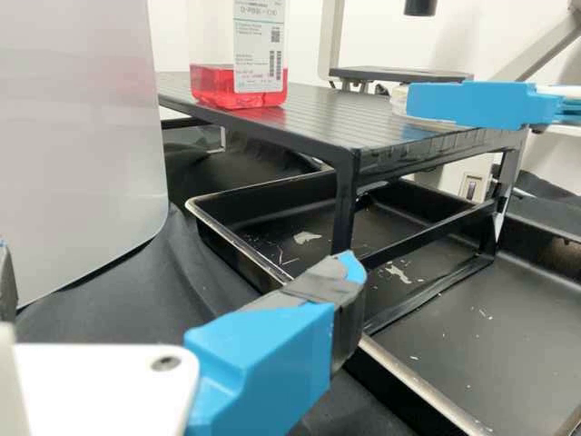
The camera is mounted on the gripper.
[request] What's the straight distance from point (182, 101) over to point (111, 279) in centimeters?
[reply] The vector from point (182, 101) to point (111, 279) has a length of 17.9 cm.
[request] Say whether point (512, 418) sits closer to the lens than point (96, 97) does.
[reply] yes
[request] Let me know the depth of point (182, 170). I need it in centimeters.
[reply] The distance between the lens and point (182, 170) is 65.6 cm.
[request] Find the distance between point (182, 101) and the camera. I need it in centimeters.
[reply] Point (182, 101) is at a depth of 39.3 cm.
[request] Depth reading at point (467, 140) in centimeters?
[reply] The photo places point (467, 140) at a depth of 30.1 cm.
